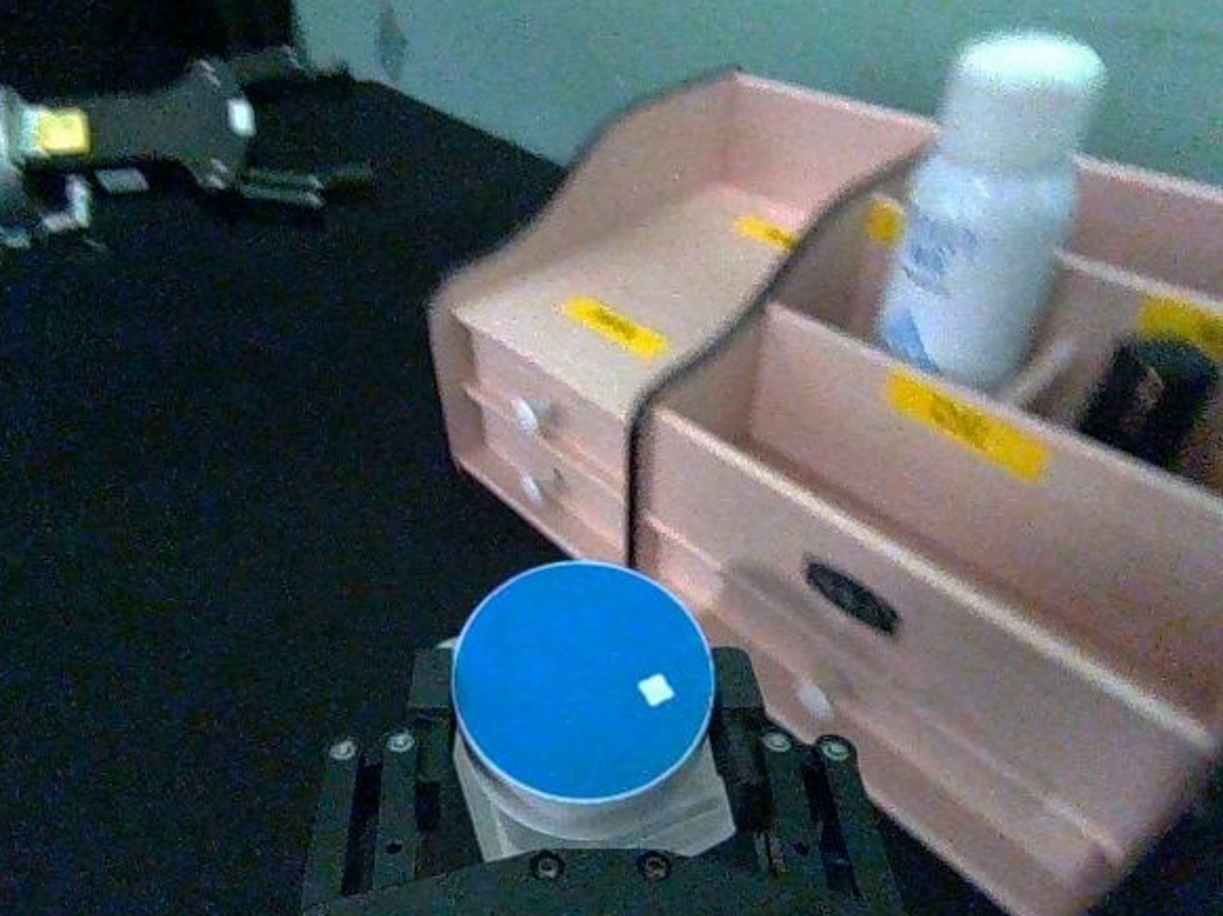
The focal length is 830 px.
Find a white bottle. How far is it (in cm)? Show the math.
Pixel: (992, 196)
Opposite edges: (937, 371), (1046, 35)
Size in the image = sqrt((1046 - 937)^2 + (371 - 35)^2) = 353 px
Real size: about 9.6 cm
Distance from the camera = focal length * real size / size in the image = 830 * 9.6 / 353 = 22.6 cm
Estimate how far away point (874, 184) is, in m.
0.300
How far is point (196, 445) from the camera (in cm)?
41.2
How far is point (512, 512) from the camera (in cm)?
36.4
